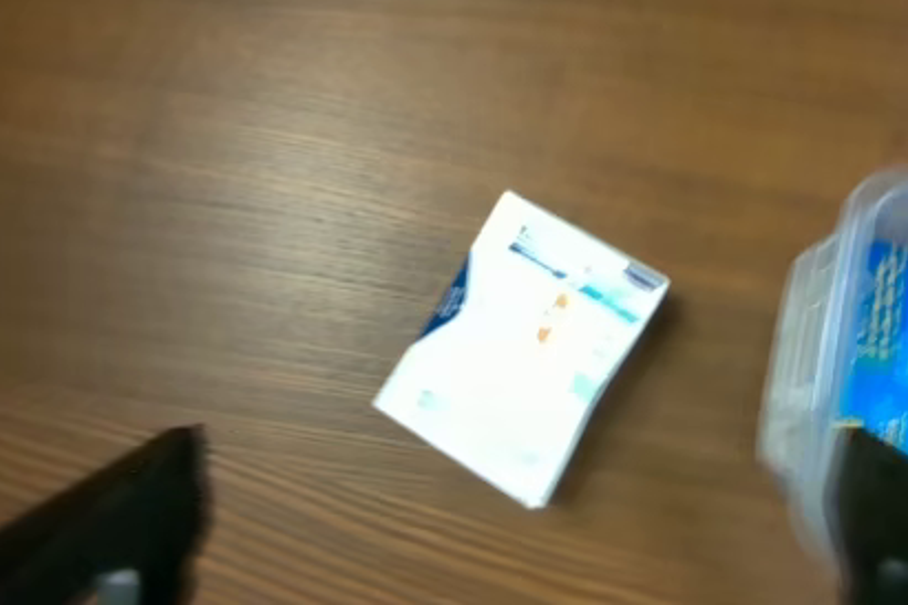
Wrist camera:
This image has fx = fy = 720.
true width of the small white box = 75 mm
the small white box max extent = 108 mm
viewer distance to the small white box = 295 mm
